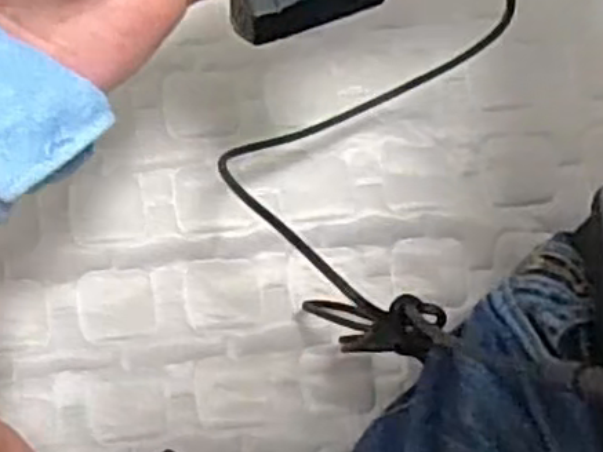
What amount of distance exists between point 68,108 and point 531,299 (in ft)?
0.784

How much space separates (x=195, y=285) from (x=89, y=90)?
200 mm

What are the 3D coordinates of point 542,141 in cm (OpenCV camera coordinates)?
(15.7, -5.4, 62.2)

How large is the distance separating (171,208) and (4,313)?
0.407 ft

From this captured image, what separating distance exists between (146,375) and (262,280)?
0.096 meters

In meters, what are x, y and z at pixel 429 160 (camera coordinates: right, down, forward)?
(0.082, -0.042, 0.609)

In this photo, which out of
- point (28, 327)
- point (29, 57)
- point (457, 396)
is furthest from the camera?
point (28, 327)

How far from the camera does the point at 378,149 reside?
0.605 meters

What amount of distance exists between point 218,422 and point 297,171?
168mm

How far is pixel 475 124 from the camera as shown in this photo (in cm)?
62.0

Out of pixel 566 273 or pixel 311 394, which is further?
pixel 311 394

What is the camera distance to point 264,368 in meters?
0.569

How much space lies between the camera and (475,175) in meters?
0.613

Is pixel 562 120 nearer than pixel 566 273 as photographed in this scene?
No

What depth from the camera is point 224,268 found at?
57.8 centimetres

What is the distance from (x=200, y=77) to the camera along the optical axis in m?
0.602

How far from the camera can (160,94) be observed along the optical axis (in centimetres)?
59.3

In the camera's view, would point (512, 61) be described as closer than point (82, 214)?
No

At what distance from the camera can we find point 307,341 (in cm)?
57.7

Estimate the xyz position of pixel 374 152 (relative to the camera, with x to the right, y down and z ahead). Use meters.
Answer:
(0.046, -0.047, 0.604)

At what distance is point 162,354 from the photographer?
56.0 centimetres

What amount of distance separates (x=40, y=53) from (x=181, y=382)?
9.70 inches

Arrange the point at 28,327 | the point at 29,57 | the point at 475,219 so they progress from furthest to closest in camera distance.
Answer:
1. the point at 475,219
2. the point at 28,327
3. the point at 29,57
